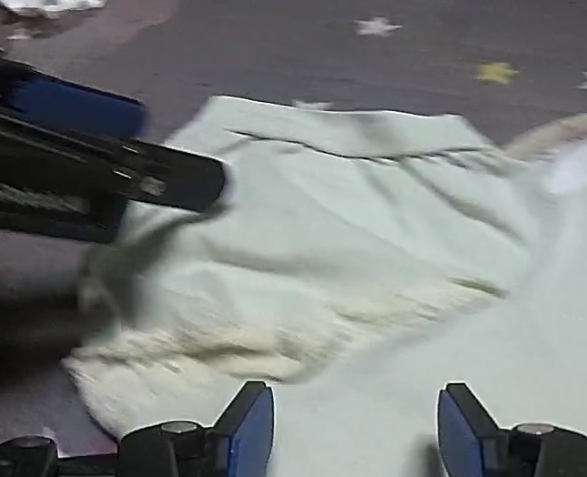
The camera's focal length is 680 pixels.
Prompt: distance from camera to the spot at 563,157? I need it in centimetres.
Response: Depth: 28.3 cm.

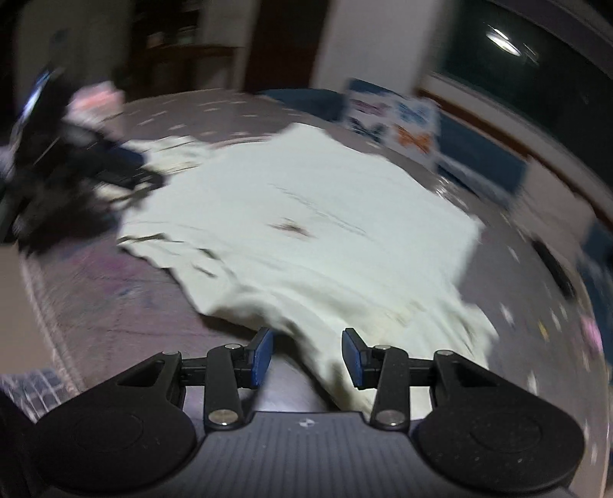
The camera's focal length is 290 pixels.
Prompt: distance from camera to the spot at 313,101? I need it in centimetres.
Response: Depth: 161.2 cm.

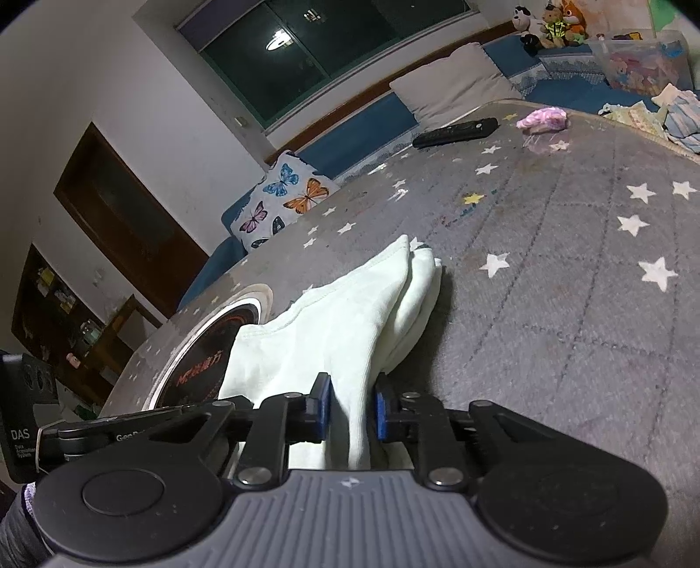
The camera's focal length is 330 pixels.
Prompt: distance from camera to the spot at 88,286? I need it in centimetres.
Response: Depth: 252.0 cm.

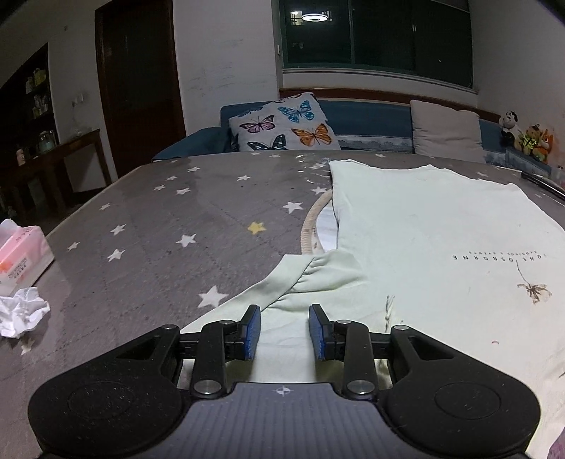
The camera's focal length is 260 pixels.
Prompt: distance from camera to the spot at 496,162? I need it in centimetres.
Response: Depth: 153.5 cm.

